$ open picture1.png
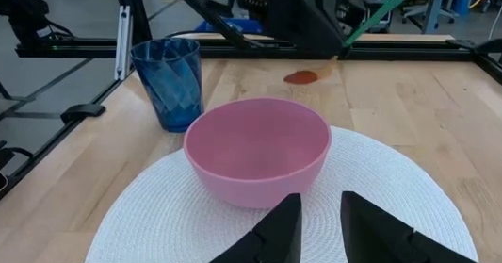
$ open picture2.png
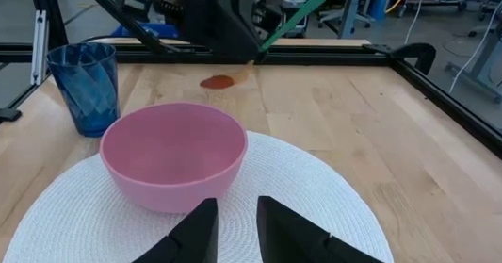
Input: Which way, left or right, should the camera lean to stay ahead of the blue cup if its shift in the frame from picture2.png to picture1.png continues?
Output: right
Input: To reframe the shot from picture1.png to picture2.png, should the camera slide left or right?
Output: right
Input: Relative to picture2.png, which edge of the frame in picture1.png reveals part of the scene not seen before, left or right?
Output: left
